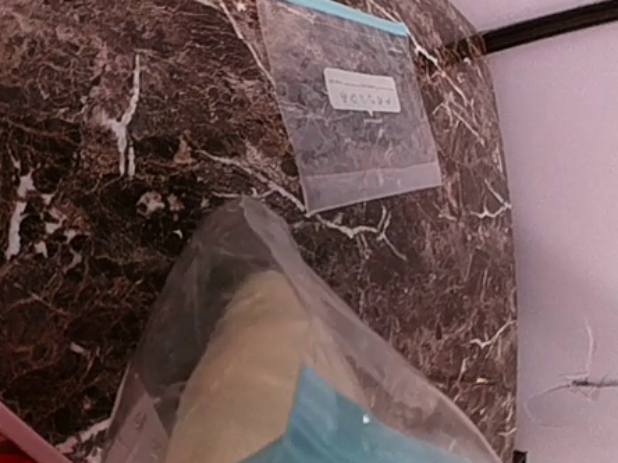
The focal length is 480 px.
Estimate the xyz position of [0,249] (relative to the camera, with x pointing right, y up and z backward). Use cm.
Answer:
(-13.0, -0.6, -17.2)

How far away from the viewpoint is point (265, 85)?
1.018 feet

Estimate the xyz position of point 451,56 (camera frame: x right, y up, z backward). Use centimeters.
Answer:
(19.4, 23.5, -59.5)

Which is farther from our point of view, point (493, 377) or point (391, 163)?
point (493, 377)

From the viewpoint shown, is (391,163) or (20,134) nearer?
(20,134)

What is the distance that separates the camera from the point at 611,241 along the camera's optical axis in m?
0.654

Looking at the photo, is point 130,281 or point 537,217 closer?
point 130,281

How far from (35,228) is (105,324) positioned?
0.183ft

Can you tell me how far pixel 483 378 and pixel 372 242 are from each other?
293mm

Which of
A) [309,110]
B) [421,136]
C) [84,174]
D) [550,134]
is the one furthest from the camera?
[550,134]

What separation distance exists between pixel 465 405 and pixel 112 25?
503mm

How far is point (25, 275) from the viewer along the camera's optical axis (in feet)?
0.589

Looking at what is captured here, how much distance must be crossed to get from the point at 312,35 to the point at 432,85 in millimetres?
215

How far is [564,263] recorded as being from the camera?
27.66 inches

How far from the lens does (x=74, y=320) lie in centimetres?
19.5

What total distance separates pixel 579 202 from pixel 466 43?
0.306 metres

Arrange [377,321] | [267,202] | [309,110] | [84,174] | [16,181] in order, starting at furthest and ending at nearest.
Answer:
[377,321]
[309,110]
[267,202]
[84,174]
[16,181]

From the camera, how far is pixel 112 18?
0.226 meters

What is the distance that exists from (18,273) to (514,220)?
0.752m

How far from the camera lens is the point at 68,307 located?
193 mm

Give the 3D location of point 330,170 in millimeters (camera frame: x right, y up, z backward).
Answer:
(16, 45, -352)

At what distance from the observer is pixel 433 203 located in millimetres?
479

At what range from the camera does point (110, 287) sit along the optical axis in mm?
211
